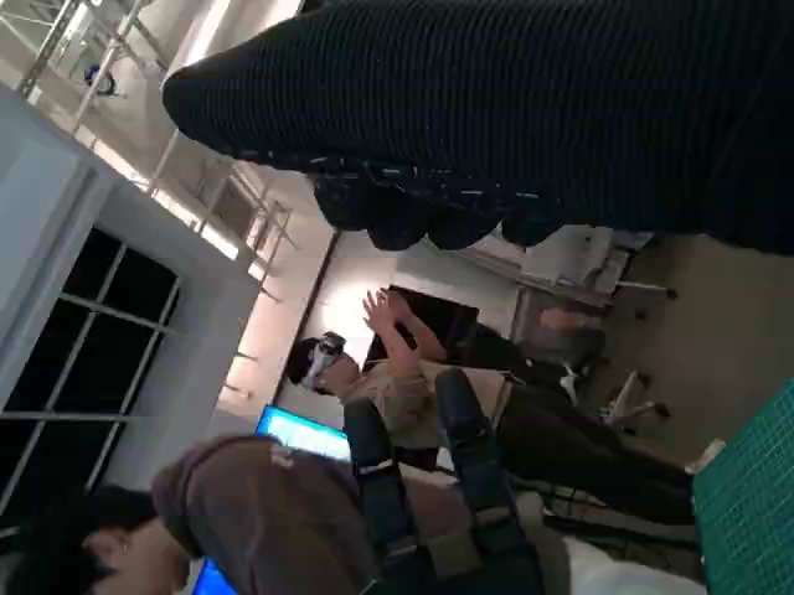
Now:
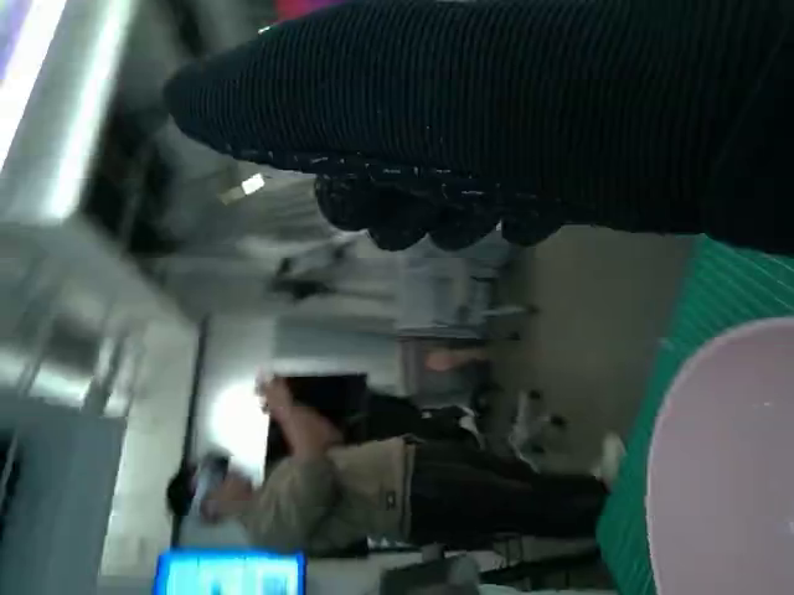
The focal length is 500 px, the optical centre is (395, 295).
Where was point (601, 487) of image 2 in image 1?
[688, 479]
